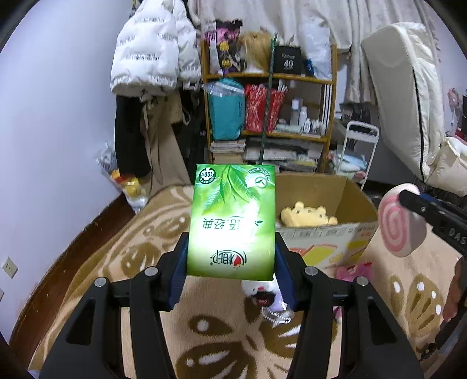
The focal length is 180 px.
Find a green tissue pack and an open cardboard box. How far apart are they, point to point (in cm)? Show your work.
Green tissue pack: at (231, 221), depth: about 10.2 cm
Open cardboard box: at (326, 233), depth: about 21.7 cm
Gap across the image: about 13.7 cm
Depth gap = 21.7 - 10.2 = 11.5 cm
Straight-line distance = sqrt(gap across the image^2 + depth gap^2) = sqrt(13.7^2 + 11.5^2) = 17.9 cm
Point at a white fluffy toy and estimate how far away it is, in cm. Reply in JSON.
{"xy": [262, 288], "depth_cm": 21.2}
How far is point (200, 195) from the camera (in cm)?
11.0
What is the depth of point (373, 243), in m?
0.300
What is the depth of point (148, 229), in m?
0.388
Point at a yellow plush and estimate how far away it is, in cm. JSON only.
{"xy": [306, 214], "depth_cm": 32.8}
